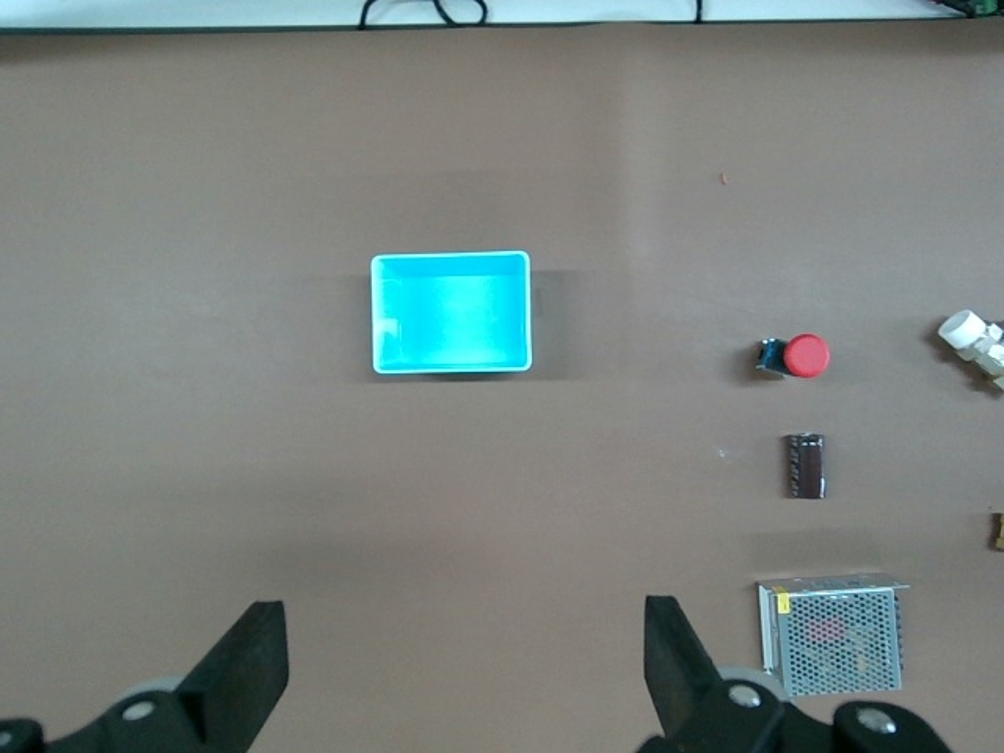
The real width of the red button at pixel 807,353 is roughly 3.9 centimetres.
